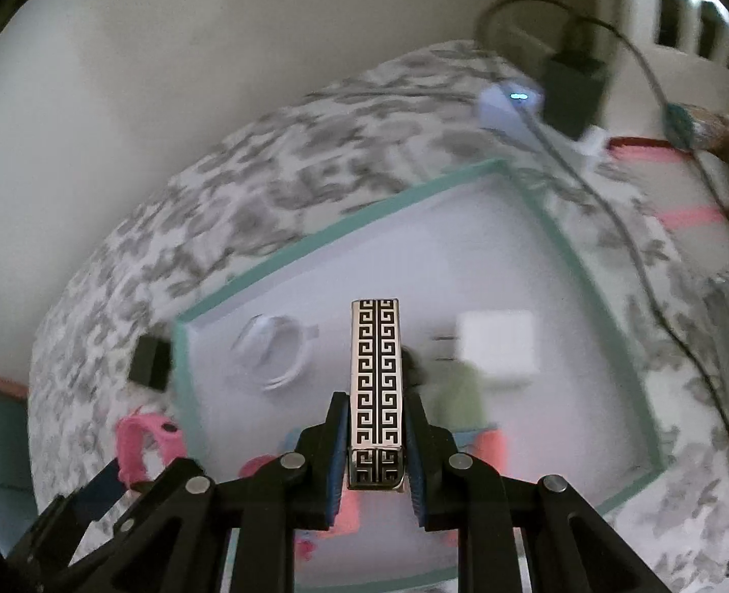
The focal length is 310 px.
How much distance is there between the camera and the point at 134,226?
0.400 meters

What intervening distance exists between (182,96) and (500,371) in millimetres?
515

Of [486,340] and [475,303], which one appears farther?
[475,303]

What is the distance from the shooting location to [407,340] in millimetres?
197

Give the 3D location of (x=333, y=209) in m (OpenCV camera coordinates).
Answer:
(-0.026, -0.075, 0.261)

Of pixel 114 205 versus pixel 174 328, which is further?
pixel 114 205

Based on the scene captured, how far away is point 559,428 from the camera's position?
0.480 ft

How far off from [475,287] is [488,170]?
0.088m

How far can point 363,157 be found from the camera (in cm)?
27.0

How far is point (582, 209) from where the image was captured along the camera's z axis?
19.1 centimetres

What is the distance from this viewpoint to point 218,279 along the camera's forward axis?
0.273 metres

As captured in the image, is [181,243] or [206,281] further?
[181,243]

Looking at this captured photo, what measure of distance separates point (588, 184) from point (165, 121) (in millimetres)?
542

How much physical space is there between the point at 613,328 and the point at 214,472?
299 millimetres

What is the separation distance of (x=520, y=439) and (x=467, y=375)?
0.198ft

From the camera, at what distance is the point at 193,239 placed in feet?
1.007

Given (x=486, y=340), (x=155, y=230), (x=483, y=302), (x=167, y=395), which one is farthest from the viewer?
(x=155, y=230)

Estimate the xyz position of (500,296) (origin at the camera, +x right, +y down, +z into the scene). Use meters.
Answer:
(0.087, -0.001, 0.188)

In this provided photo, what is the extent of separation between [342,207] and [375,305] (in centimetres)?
15.6

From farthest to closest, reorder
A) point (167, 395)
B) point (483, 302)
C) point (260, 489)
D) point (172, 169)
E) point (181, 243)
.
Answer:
point (172, 169) > point (181, 243) > point (167, 395) > point (483, 302) > point (260, 489)

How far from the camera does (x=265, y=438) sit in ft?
0.663

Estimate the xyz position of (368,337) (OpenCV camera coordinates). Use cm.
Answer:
(0.1, 1.6, 12.1)

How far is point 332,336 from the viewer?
0.214m
